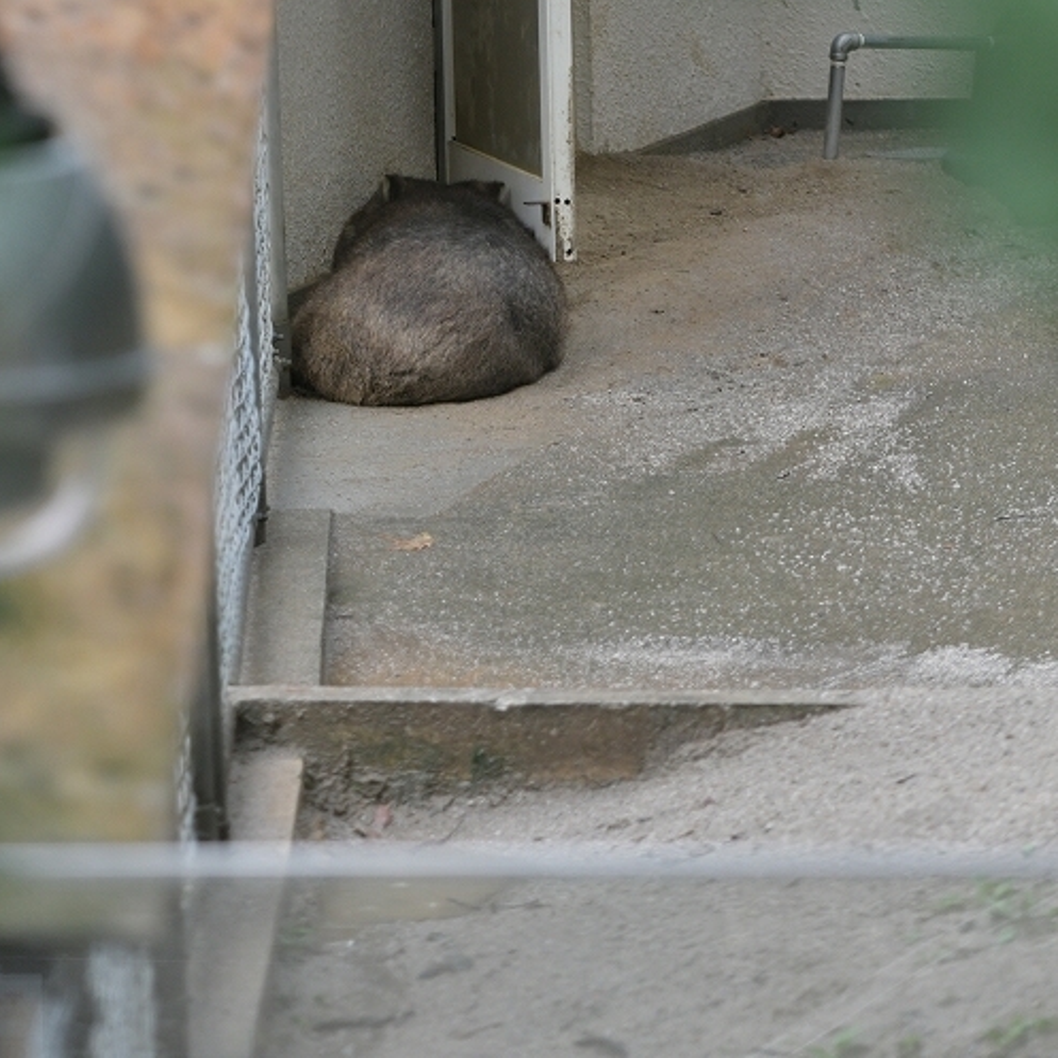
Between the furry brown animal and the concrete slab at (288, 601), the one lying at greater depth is the furry brown animal.
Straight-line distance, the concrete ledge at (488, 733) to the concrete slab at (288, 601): 0.5 m.
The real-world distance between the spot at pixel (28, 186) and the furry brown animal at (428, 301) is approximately 3.0 m.
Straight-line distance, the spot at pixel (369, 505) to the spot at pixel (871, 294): 1.2 m.
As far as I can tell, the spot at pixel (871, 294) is 5.2 m from the camera.
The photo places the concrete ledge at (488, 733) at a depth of 3.4 m.
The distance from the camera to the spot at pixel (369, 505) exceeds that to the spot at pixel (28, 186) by 2.5 m.
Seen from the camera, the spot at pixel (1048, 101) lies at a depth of 1.8 m.
